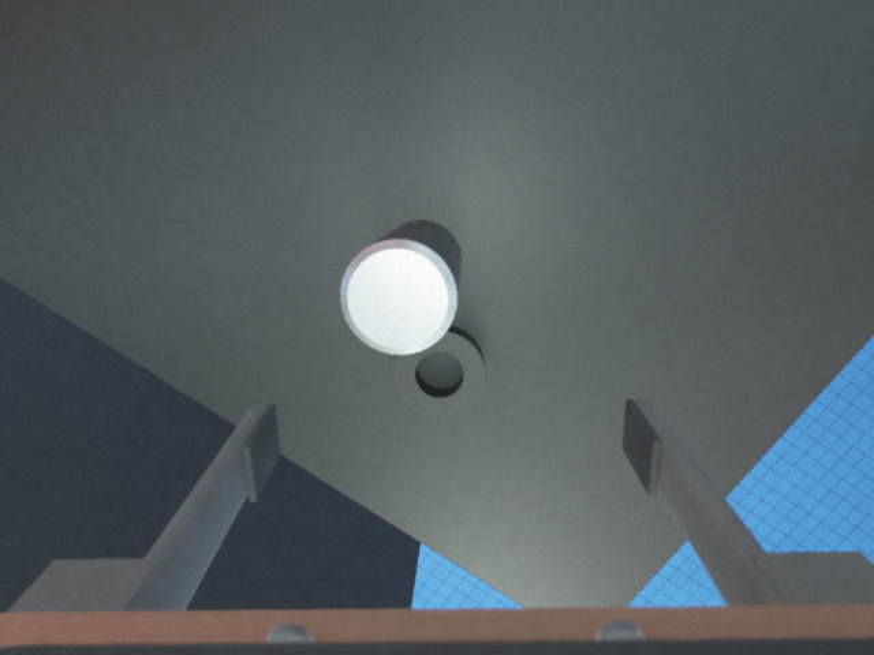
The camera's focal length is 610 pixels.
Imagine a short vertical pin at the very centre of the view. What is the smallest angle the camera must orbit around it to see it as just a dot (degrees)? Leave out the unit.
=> 14
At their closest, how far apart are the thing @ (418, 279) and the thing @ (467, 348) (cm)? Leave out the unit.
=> 1.7
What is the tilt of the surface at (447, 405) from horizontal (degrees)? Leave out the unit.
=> 0
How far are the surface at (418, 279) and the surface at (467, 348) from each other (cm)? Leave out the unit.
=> 13.3
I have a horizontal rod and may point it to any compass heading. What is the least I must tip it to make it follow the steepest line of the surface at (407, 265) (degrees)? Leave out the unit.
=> 0
